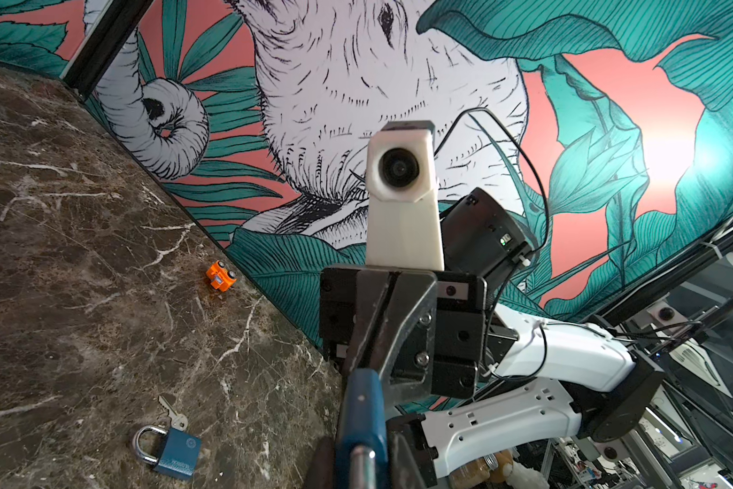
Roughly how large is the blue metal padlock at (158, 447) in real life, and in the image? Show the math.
Physical size ≈ 6.0 cm
Opposite edges: (133, 440), (196, 459)
Size in the image = √((196 − 133)² + (459 − 440)²) = 66 px
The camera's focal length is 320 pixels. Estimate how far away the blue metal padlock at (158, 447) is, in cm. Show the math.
Distance = focal length × physical size ÷ size in the image = 320 × 6.0 ÷ 66 = 29.1 cm
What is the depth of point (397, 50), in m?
0.555
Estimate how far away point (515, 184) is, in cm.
61.0
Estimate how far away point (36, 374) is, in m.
0.268
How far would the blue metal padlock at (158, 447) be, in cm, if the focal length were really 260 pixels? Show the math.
Distance = focal length × physical size ÷ size in the image = 260 × 6.0 ÷ 66 = 23.6 cm
